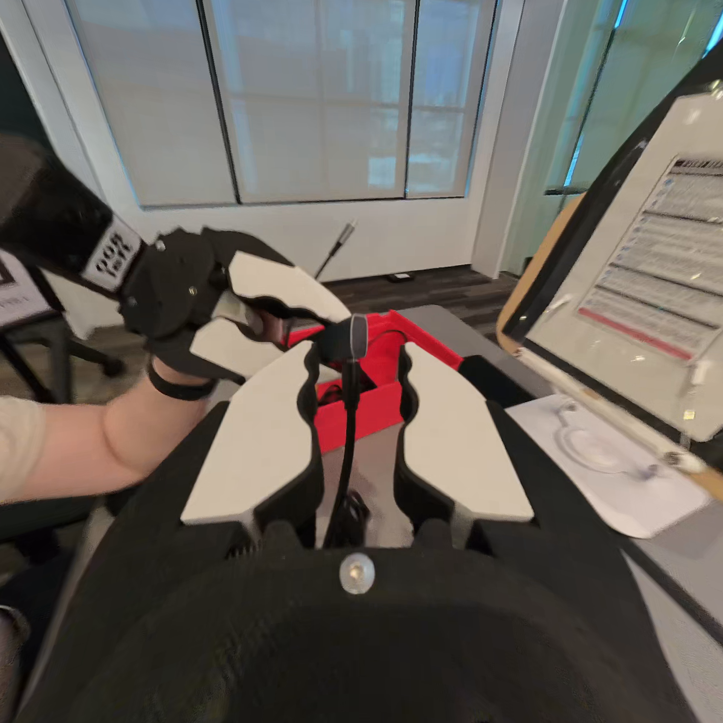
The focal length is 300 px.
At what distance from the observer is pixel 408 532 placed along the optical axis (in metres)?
0.36

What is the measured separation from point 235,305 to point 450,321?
2.277ft

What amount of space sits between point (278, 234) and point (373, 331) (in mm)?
2449

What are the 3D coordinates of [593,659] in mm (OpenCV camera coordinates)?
(32, 41, 41)

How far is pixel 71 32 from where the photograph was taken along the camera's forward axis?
1758 millimetres

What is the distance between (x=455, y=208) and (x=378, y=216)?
87.3cm

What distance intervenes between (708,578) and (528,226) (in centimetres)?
359.9

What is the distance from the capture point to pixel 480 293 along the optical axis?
2960mm

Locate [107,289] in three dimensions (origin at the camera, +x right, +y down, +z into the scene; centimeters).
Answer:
(-15.4, -4.4, 18.3)

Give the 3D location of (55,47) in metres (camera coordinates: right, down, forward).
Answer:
(-1.779, -1.825, 1.762)

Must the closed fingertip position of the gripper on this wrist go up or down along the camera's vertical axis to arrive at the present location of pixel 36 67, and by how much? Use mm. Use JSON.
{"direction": "up", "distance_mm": 1627}

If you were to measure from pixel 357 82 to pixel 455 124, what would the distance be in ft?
3.25

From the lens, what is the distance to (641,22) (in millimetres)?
2955

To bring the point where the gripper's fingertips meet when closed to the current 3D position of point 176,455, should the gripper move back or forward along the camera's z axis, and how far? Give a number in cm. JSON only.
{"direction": "back", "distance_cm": 6.9}

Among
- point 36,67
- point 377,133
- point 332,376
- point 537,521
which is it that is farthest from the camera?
point 377,133

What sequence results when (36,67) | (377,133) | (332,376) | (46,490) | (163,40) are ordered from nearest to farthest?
(332,376), (46,490), (36,67), (163,40), (377,133)

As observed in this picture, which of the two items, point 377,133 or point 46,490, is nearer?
point 46,490

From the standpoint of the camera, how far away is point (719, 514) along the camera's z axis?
37.7cm

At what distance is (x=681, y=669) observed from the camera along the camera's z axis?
263 mm

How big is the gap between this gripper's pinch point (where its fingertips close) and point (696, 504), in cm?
52.2

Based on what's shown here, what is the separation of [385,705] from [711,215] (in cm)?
44.5

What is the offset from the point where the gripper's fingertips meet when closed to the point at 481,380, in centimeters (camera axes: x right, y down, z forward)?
(23.7, 4.5, 45.3)

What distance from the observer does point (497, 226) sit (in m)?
3.14

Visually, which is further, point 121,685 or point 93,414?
point 93,414

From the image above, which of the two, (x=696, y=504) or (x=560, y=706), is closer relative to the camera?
(x=560, y=706)

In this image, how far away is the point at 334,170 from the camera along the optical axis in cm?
265.4

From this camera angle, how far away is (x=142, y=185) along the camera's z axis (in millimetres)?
2250
